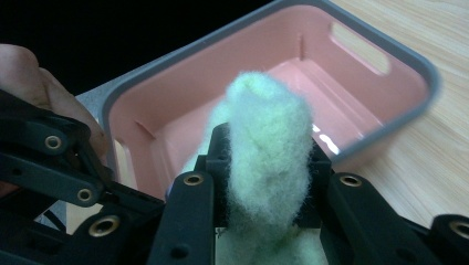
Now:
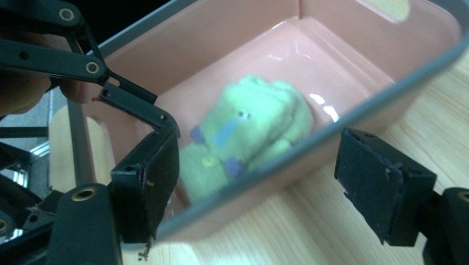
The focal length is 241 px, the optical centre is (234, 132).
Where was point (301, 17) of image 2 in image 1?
[302, 59]
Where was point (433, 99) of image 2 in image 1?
[411, 138]
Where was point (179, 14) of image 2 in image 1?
[199, 53]
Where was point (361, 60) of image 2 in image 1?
[352, 100]
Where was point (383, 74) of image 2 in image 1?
[371, 115]
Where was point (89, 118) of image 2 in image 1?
[115, 140]
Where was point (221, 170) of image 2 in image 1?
hidden
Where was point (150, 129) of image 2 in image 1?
[164, 150]
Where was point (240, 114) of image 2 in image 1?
hidden
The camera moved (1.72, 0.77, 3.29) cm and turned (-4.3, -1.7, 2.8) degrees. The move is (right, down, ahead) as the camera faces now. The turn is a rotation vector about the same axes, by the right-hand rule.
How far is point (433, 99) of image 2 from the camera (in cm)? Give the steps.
Same point in image 1: (411, 138)
Lens distortion: small
Corrected for the turn = (411, 138) rotated by (4.3, 1.7, -2.8) degrees = (422, 111)
Parallax in y = 111 - 99 = 12 px
Pixels from centre = 111 - 132 = -21 px
Depth = (focal length × move down - pixels from centre × move ahead) / parallax = (241 × 0.77 - (-21) × 3.29) / 12 = (185.57 - (-69.09)) / 12 = 254.66 / 12 = 21.2 cm
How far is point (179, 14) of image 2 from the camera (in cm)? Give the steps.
Same point in image 1: (199, 53)
Lens distortion: small
Corrected for the turn = (199, 53) rotated by (4.3, 1.7, -2.8) degrees = (201, 35)
Parallax in x = 201 - 179 = 22 px
Pixels from centre = 201 - 234 = -33 px
Depth = (focal length × move right - pixels from centre × move ahead) / parallax = (241 × 1.72 - (-33) × 3.29) / 22 = (414.52 - (-108.57)) / 22 = 523.09 / 22 = 23.8 cm
